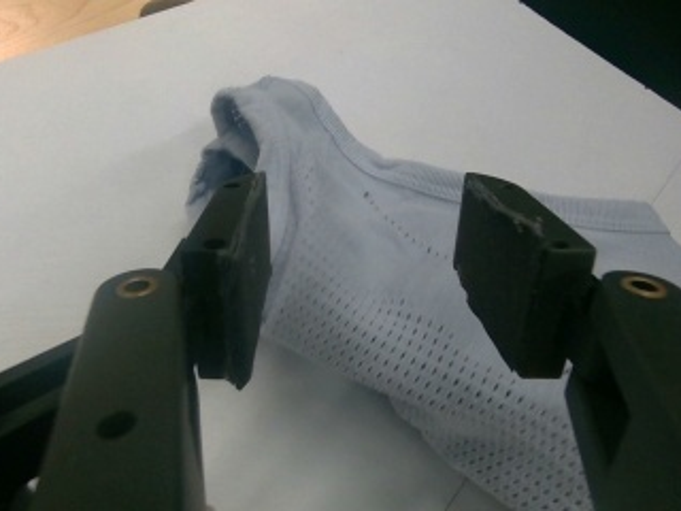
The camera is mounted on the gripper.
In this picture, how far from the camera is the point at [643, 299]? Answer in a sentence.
I'd estimate 7.5 cm.
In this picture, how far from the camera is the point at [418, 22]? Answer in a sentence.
I'd estimate 34.6 cm.
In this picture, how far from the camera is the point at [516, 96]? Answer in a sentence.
I'd estimate 32.6 cm.
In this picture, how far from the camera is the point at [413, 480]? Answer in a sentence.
I'd estimate 17.8 cm.
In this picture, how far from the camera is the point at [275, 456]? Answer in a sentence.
I'd estimate 17.1 cm.
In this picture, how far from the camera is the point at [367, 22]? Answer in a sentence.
I'd estimate 33.1 cm.
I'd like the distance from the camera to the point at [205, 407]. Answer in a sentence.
It's about 17.4 cm away.
